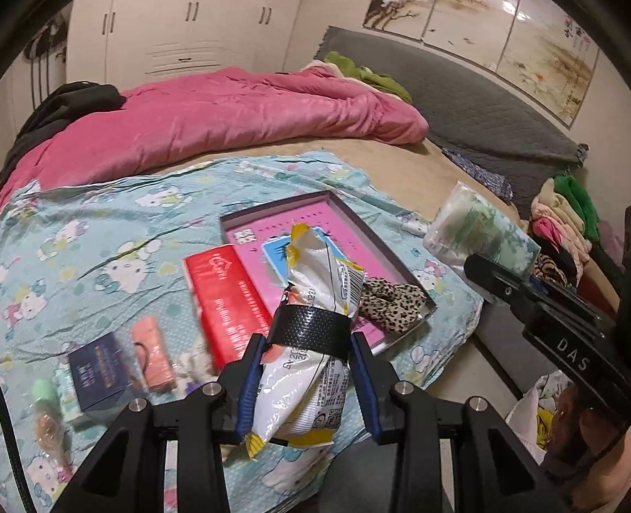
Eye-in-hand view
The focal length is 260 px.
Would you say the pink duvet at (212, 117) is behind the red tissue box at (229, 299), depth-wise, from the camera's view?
Yes.

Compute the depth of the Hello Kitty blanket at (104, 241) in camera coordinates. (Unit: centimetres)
Roughly 33 cm.

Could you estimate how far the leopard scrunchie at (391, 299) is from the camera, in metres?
Roughly 0.35 m.

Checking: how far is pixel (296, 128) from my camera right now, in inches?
Roughly 28 in.

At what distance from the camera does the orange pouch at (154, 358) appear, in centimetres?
Roughly 24 cm.

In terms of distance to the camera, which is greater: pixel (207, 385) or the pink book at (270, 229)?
The pink book at (270, 229).

